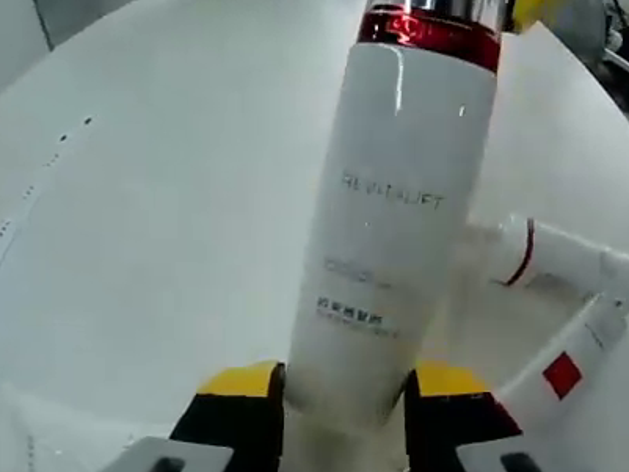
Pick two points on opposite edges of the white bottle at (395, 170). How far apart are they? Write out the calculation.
Real size ≈ 3.7 cm
Opposite edges: (326, 155), (473, 188)
Apparent size = √((473 - 326)² + (188 - 155)²) = 151 px
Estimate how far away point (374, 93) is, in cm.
7.1
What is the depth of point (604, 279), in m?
0.123
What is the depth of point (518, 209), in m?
0.186
